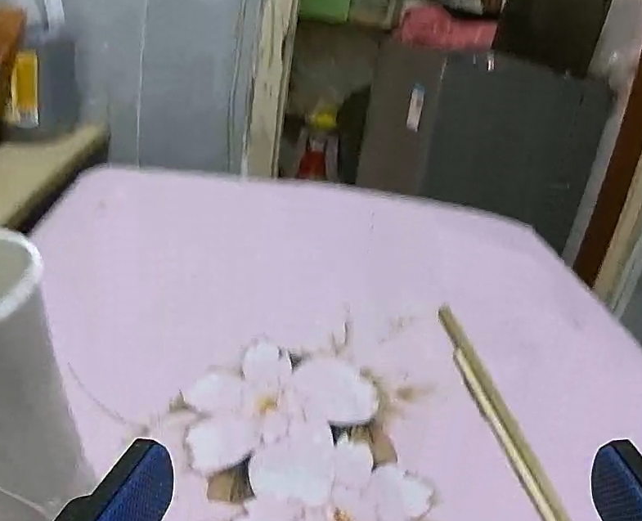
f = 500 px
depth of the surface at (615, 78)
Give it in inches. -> It's roughly 41.6 inches from the lens.
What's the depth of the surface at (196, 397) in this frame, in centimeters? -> The camera is 24.3 centimeters from the surface at (196, 397).
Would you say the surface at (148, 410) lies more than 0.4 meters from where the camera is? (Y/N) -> N
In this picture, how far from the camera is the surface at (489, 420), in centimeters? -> Close to 25.0 centimeters.
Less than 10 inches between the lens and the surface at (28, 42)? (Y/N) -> N
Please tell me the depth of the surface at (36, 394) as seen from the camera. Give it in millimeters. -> Somewhere near 102 millimeters.
